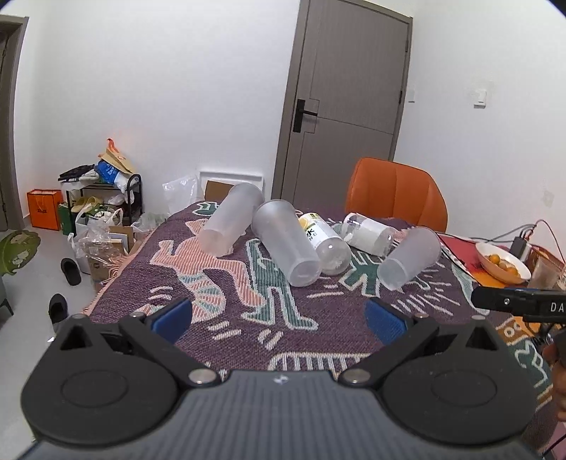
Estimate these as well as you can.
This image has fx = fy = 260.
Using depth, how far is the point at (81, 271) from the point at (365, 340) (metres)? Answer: around 1.66m
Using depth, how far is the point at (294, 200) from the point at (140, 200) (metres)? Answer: around 1.11m
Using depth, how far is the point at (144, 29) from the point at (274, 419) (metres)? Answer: around 2.08m
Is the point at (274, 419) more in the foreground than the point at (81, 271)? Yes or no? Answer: yes
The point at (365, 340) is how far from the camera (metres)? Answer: around 0.30m
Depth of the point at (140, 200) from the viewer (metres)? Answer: around 1.70m
